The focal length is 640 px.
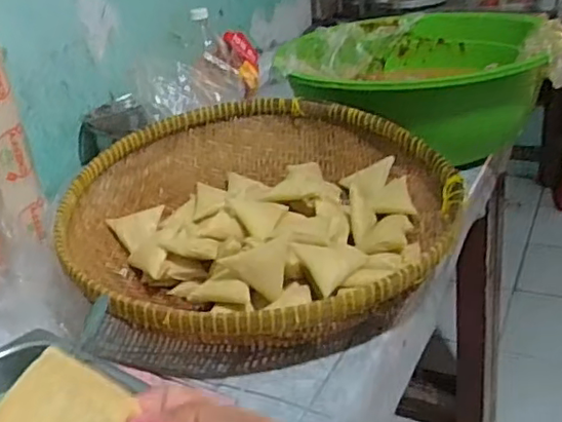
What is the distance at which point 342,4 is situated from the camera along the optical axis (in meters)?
2.013

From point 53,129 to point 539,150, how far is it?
217.8 cm

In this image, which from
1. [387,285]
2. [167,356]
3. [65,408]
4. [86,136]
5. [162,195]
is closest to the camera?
[65,408]

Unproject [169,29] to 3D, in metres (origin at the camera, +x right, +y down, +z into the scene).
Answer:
(-0.225, -0.366, 1.293)

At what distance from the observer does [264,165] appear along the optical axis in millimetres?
919

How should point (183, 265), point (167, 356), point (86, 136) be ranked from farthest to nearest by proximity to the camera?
1. point (86, 136)
2. point (183, 265)
3. point (167, 356)

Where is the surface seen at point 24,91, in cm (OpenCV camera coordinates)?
(-40.8, -18.9, 100.6)

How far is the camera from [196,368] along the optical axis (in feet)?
2.066

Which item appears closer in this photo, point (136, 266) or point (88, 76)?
point (136, 266)

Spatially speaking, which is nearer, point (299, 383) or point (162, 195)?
point (299, 383)

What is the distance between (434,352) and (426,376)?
0.055m

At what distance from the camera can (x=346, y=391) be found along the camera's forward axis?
57.7 centimetres

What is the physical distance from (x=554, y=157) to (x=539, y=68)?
6.164ft

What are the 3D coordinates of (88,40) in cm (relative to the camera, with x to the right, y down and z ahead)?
(-33.0, -29.2, 109.2)

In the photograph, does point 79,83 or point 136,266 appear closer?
point 136,266

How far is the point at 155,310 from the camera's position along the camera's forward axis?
1.878 feet

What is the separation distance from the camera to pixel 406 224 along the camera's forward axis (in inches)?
30.10

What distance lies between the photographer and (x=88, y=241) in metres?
0.750

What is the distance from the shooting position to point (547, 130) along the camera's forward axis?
2.643 m

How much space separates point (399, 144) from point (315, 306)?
13.70 inches

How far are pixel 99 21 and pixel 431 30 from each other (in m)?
0.604

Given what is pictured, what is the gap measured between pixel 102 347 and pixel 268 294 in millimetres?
190

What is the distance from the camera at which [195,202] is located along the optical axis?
33.12 inches
